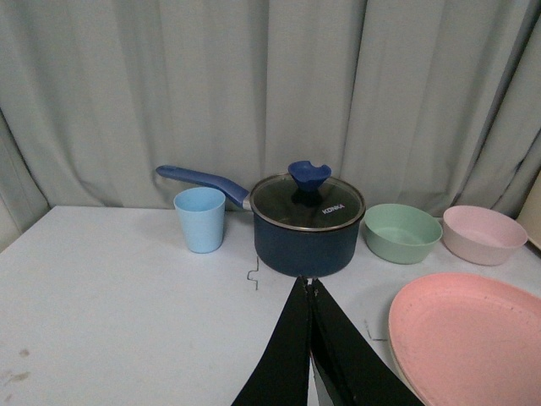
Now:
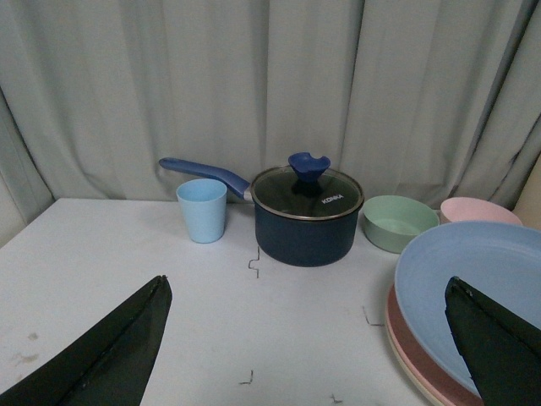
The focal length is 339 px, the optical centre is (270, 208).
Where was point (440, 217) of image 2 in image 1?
[443, 226]
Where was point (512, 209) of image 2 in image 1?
[516, 217]
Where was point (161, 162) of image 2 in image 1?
[158, 170]
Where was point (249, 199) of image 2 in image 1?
[248, 208]
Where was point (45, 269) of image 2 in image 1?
[38, 280]
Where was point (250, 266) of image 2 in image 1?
[249, 278]
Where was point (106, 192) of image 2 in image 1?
[102, 200]
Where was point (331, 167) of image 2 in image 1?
[332, 176]
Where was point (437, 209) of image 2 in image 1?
[439, 217]
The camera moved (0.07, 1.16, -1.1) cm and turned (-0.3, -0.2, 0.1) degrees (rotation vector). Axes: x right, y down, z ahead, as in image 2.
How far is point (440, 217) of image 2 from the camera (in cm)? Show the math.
In image 1: (443, 226)
Lens distortion: small
Corrected for the turn = (443, 226) rotated by (0.3, 0.2, -0.1) degrees = (444, 224)
Shift in y = 224 - 217 = 7 px, too small to triangulate
Estimated depth ≈ 57.0 cm
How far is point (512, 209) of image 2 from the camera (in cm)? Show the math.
In image 1: (516, 217)
Lens distortion: small
Corrected for the turn = (516, 217) rotated by (0.3, 0.2, -0.1) degrees = (518, 215)
Shift in x = 518 - 512 = 6 px, too small to triangulate
Estimated depth ≈ 62.8 cm
